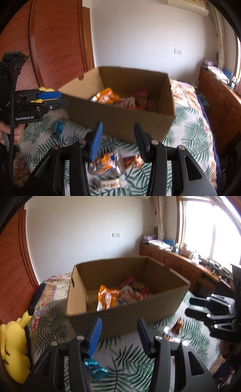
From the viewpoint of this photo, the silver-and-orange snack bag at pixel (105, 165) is 16.3 centimetres away.
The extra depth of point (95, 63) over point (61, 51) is 144.4 centimetres.
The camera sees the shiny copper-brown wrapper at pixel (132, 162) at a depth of 16.1 centimetres.
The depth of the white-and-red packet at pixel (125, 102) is 33.8 centimetres.
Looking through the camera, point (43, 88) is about 58.5 centimetres away.
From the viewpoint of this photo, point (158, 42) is 142.7 centimetres away.
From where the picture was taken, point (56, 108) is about 14.4 centimetres away.
